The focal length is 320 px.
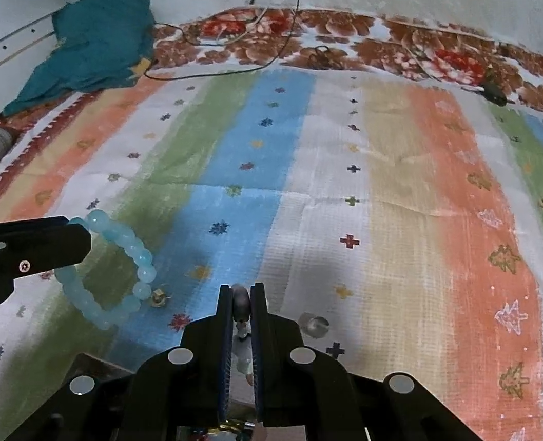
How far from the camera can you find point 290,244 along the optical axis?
1.064ft

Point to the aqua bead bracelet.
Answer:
(114, 276)

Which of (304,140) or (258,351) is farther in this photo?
(304,140)

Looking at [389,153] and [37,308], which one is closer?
[37,308]

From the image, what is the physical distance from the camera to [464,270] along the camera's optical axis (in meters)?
0.287

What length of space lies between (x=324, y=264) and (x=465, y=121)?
425 mm

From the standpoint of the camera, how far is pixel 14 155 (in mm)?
519

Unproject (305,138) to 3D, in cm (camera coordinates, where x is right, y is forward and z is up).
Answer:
(5.1, 45.8, 12.2)

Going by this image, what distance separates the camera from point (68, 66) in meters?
0.679

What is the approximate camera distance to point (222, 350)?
8.2 cm

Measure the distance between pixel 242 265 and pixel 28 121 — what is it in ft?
2.399

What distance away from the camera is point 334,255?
0.310m

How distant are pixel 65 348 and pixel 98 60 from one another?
0.782 m

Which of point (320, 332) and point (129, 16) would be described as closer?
point (320, 332)

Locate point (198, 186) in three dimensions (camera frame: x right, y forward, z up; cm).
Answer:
(-9.4, 39.8, 4.4)

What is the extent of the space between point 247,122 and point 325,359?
470 millimetres

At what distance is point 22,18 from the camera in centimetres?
69.3

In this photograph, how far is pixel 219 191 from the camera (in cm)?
39.0
